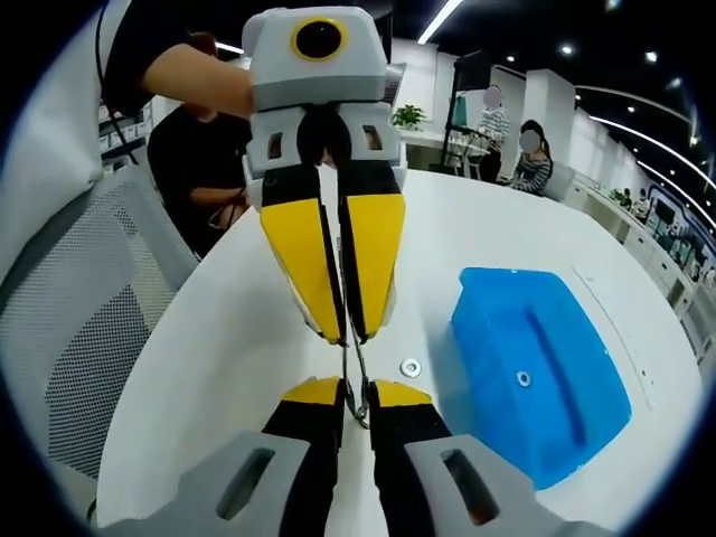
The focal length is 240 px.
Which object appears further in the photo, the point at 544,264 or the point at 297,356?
the point at 544,264

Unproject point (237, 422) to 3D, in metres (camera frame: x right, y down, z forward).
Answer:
(-0.081, 0.099, 0.117)

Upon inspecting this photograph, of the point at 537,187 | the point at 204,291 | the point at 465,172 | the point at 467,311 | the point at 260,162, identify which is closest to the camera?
the point at 260,162

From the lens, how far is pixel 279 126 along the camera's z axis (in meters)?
0.099

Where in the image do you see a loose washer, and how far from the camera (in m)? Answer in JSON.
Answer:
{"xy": [413, 367], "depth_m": 0.163}

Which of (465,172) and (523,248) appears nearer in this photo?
(523,248)

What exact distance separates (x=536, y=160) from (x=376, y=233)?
2.049 meters

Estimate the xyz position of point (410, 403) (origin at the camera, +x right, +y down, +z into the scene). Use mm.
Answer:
(20, 53, 83)

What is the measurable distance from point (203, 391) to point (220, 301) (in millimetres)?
96

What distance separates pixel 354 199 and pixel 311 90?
82mm

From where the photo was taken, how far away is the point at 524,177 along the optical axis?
4.828ft

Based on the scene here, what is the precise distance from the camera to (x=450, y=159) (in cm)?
193.2

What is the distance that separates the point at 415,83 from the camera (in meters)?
3.063

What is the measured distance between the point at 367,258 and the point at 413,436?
59 millimetres

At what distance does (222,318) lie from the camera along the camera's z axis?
18.6cm

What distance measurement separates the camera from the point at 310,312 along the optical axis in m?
0.065

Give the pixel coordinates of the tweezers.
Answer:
(364, 396)

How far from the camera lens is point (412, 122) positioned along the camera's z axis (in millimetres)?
2499

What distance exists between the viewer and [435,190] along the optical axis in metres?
0.494
